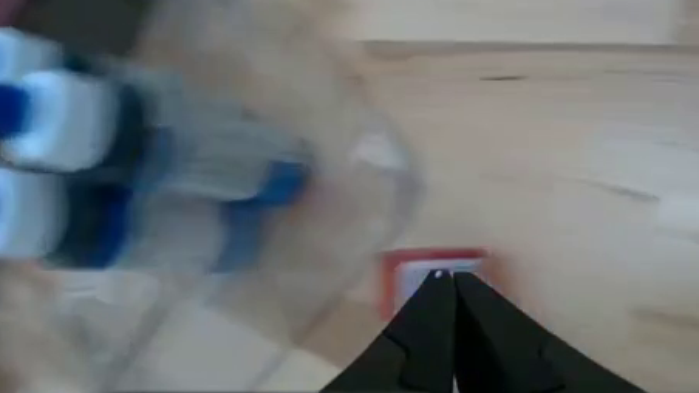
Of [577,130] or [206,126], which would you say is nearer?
[577,130]

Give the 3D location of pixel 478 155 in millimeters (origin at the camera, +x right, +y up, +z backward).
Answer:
(46, 15, -177)

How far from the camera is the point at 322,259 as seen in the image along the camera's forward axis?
0.216 meters

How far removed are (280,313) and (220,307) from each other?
41mm

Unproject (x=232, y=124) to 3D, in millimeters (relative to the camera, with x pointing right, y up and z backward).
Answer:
(-41, 26, -188)

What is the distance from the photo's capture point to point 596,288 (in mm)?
146

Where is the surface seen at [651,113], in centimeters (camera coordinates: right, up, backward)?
(9.1, 2.5, -14.3)

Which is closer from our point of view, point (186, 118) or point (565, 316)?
point (565, 316)

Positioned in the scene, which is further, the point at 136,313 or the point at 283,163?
the point at 136,313

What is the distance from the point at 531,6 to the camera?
172 mm

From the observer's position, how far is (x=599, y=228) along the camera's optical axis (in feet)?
0.486

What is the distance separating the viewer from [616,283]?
14.3 cm

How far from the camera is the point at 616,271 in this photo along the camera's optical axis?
0.143m

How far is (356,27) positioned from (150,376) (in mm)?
209

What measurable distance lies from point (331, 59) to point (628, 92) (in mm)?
126

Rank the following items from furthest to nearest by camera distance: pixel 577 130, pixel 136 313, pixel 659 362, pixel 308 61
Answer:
1. pixel 136 313
2. pixel 308 61
3. pixel 577 130
4. pixel 659 362

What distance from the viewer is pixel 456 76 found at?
0.612ft

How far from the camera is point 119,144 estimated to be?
0.536 feet

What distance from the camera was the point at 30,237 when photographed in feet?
0.549

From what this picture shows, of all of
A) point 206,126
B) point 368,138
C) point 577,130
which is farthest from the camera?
point 368,138

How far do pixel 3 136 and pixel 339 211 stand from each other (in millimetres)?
112

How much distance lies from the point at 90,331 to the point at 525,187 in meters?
0.280

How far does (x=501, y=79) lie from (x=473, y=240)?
0.189 ft
